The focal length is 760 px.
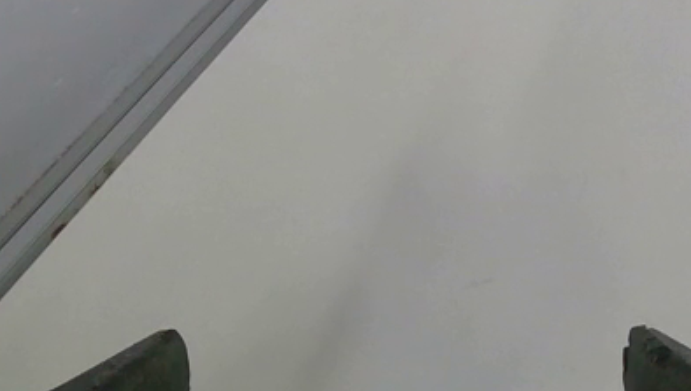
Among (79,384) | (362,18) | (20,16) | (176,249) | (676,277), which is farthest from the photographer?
(362,18)

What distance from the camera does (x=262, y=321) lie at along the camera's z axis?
27.7 cm

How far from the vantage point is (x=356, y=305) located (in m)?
0.278

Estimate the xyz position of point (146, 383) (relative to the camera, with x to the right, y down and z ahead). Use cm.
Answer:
(-3.2, 3.1, 12.4)

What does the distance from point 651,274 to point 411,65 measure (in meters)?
0.154

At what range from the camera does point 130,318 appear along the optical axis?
11.16 inches

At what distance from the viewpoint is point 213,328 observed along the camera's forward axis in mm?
277

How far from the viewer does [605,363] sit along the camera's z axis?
0.253 m

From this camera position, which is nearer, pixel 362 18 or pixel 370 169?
pixel 370 169

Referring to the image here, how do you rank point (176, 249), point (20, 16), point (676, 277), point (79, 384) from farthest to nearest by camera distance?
1. point (20, 16)
2. point (176, 249)
3. point (676, 277)
4. point (79, 384)

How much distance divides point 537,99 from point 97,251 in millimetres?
201

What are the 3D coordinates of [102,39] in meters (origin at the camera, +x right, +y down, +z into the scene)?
(-0.119, -0.076, 0.392)

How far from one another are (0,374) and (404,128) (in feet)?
0.613

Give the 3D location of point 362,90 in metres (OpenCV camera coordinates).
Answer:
(0.009, -0.048, 0.357)

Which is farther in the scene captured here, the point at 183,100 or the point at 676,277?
the point at 183,100

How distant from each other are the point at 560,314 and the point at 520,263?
0.087ft

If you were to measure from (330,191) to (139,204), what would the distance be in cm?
7.9

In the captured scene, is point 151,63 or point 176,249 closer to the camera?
point 176,249

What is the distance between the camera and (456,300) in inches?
10.87

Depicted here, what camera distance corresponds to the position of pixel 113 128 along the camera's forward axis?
0.383 m

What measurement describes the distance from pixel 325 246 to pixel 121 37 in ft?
0.587

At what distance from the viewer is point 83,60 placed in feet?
1.257

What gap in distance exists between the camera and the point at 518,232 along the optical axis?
294 millimetres
